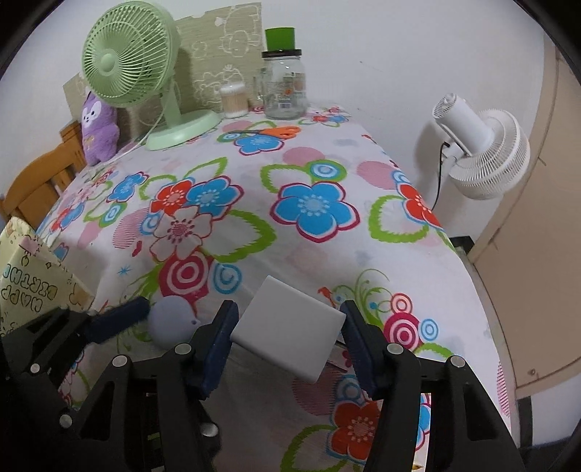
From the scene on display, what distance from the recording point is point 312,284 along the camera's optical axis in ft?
0.507

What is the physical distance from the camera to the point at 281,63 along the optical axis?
288mm

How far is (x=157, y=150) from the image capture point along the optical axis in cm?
34.7

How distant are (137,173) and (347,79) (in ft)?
1.650

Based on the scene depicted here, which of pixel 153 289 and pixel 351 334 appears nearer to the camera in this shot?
pixel 351 334

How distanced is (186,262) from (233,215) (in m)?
0.063

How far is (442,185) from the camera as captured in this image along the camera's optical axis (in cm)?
48.4

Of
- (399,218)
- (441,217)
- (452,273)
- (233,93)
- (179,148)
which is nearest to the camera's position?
(452,273)

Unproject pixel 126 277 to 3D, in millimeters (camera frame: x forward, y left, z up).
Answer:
(165, 149, -27)

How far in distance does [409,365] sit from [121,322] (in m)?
0.159

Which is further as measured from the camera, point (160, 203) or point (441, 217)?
point (441, 217)

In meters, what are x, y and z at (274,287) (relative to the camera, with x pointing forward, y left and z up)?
(0.109, 0.007, -0.019)

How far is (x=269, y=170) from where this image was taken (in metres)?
0.250

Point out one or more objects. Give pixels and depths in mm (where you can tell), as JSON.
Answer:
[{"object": "glass jar", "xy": [285, 84]}, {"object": "birthday-print box", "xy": [32, 286]}, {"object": "green fan", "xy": [134, 62]}, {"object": "white box", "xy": [291, 327], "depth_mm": 99}]

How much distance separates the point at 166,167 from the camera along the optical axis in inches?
11.40

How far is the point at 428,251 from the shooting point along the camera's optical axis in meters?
0.165

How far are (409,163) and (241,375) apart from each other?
736 millimetres

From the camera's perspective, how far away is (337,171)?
0.243m
